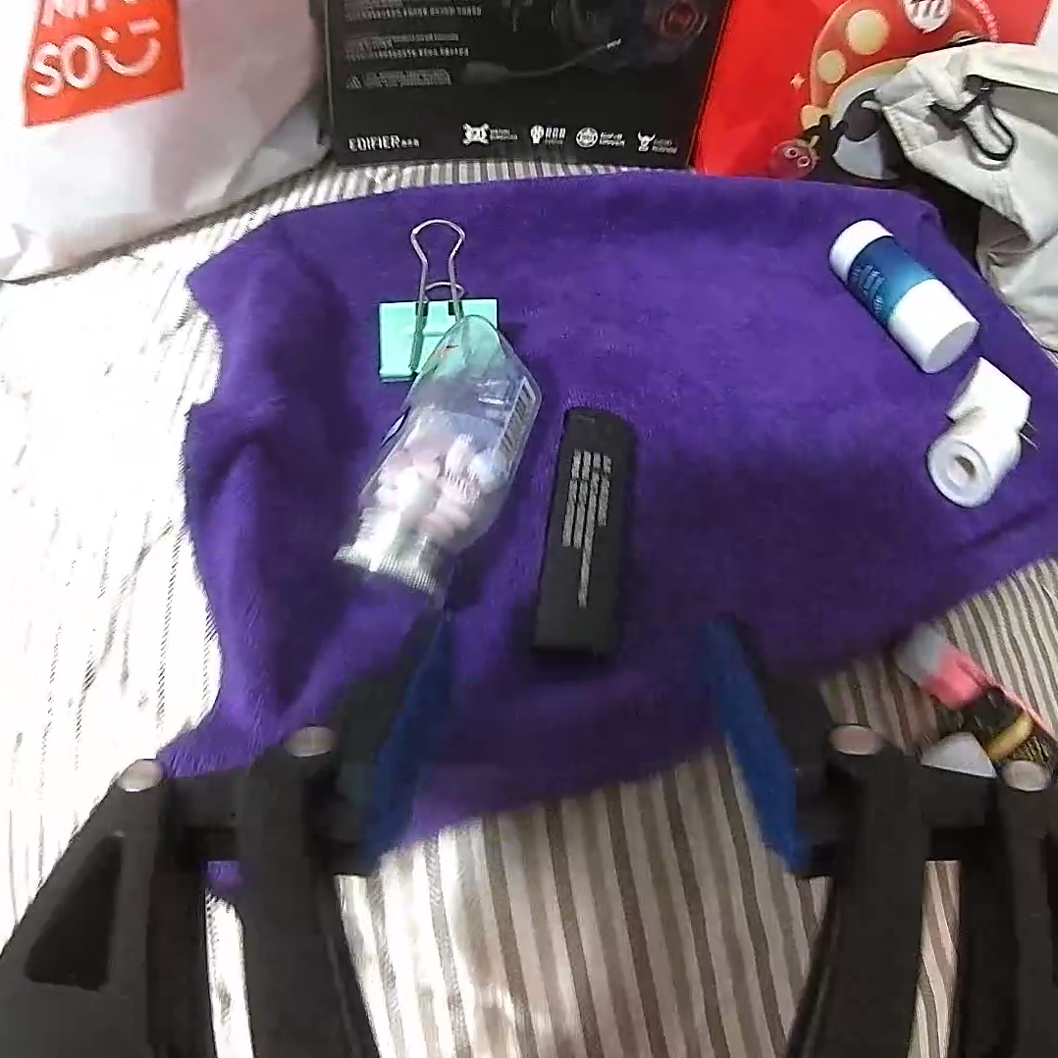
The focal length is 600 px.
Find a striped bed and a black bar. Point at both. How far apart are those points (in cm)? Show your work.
Striped bed: pixel (593, 919), depth ~ 11.9 cm
Black bar: pixel (583, 536), depth ~ 16.5 cm
Gap across the image ~ 9.3 cm
Depth gap = 16.5 - 11.9 = 4.6 cm
Straight-line distance = sqrt(gap across the image**2 + depth gap**2) = sqrt(9.3**2 + 4.6**2) = 10.4 cm
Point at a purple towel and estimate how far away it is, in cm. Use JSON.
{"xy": [691, 340], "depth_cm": 23.4}
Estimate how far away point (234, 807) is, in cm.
6.6
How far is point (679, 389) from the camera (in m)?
0.217
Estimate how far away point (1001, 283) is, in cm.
29.3
